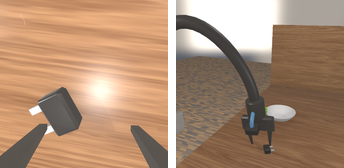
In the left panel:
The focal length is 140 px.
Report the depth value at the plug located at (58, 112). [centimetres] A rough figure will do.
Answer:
11 cm
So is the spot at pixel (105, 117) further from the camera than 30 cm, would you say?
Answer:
no
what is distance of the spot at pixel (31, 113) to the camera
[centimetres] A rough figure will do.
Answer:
13 cm
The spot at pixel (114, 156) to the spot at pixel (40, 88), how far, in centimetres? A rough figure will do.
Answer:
10 cm
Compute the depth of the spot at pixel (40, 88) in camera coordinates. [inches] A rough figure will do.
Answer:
5 in
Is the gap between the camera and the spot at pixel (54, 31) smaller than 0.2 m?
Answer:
yes
